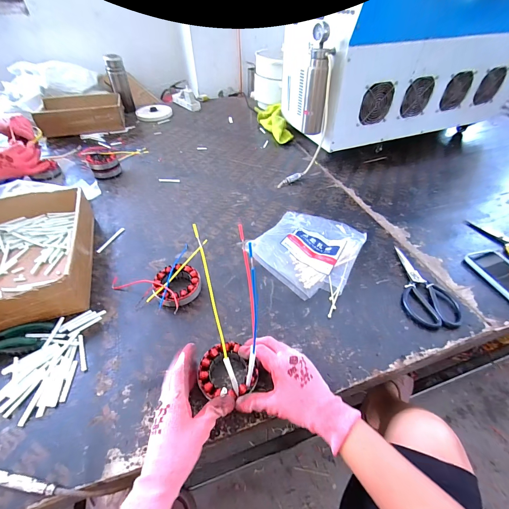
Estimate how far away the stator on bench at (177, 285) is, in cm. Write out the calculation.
Edges: (152, 285), (201, 285)
Real size ≈ 9.4 cm
Size in pixels = 201 - 152 = 49 px
Focal length ≈ 270 px
Depth = focal length · real size / size in pixels = 270 · 9.4 / 49 = 51.8 cm
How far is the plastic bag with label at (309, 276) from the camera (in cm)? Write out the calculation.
Edges: (252, 241), (346, 285)
Real size ≈ 22.5 cm
Size in pixels = √((346 - 252)² + (285 - 241)²) = 104 px
Depth = focal length · real size / size in pixels = 270 · 22.5 / 104 = 58.4 cm
